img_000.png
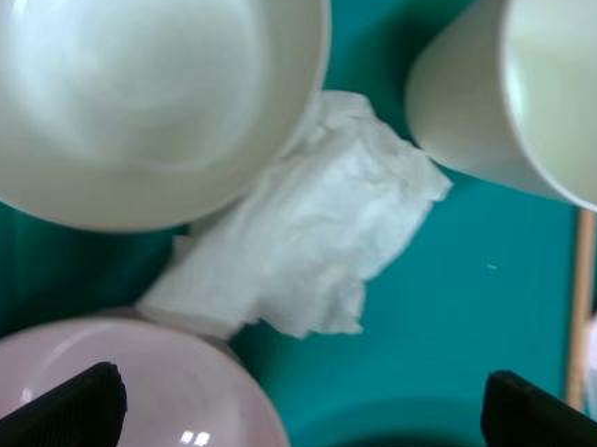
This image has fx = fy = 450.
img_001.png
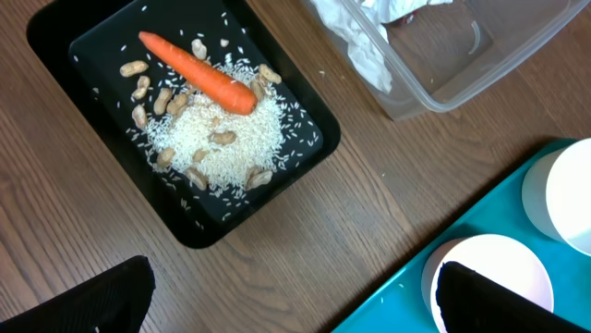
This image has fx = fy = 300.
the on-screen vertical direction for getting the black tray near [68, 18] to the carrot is down
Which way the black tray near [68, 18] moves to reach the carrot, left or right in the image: right.
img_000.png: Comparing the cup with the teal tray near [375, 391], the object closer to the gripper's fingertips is the teal tray.
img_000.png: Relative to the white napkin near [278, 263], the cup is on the right in the image.
